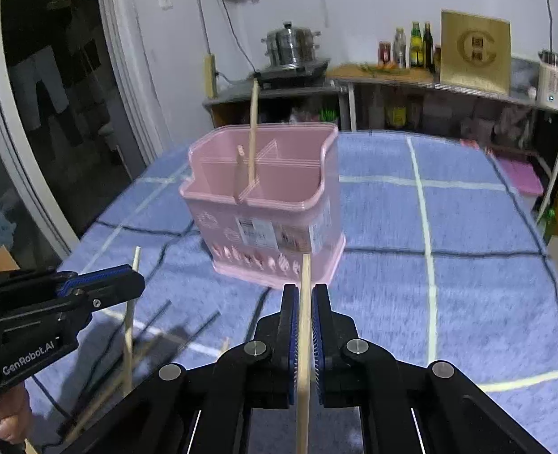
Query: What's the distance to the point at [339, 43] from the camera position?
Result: The point at [339, 43] sits about 126.8 cm away.
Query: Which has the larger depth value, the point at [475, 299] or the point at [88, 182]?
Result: The point at [88, 182] lies farther out.
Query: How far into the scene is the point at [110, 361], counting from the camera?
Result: 24.6 cm from the camera.
